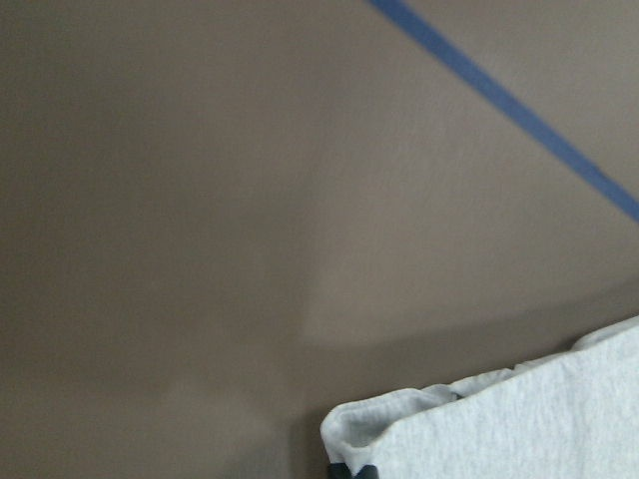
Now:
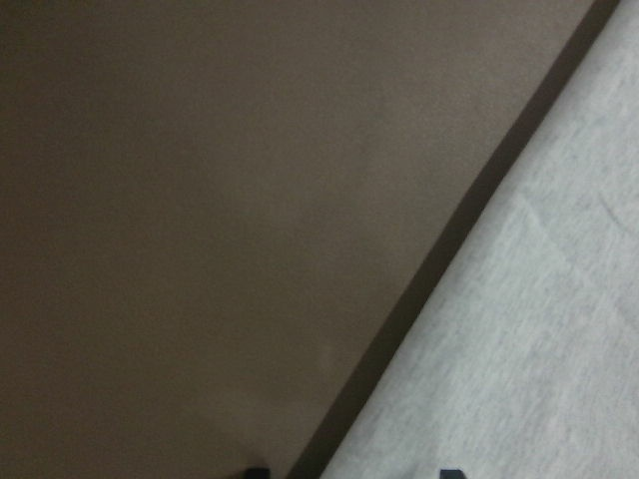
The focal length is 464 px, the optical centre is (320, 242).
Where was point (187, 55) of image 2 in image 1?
out of view
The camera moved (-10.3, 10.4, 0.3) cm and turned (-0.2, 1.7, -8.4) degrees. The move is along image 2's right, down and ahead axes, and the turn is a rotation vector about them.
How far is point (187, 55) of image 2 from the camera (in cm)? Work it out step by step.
Same point in image 1: out of view, so can't triangulate
Estimated depth ≈ 12.5 cm
